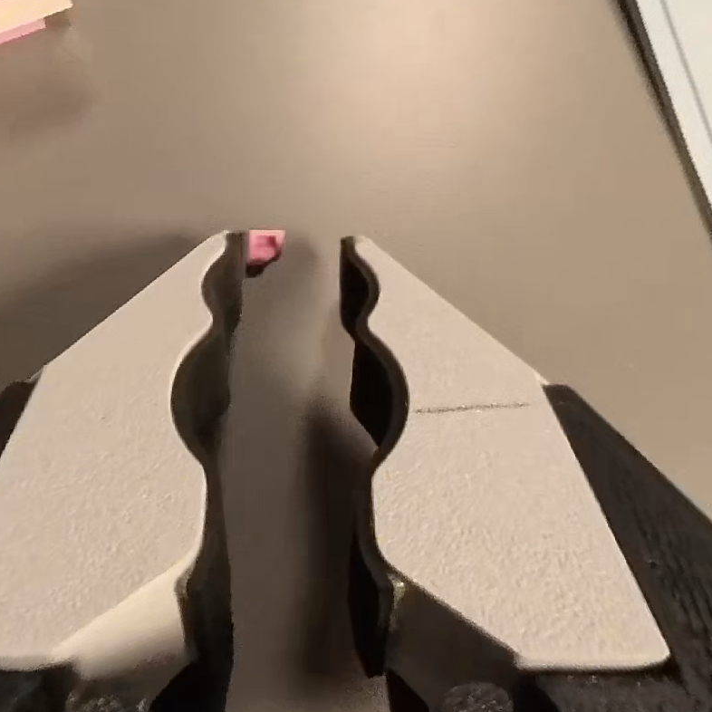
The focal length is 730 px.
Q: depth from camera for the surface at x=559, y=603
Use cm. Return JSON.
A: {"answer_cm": 7.2}
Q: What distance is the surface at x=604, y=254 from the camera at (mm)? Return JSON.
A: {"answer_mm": 168}
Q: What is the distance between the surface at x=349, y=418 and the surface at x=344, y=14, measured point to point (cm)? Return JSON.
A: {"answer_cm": 10.5}
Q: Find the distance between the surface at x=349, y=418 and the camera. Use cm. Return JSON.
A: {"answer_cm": 15.3}
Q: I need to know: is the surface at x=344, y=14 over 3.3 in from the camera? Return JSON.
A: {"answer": true}
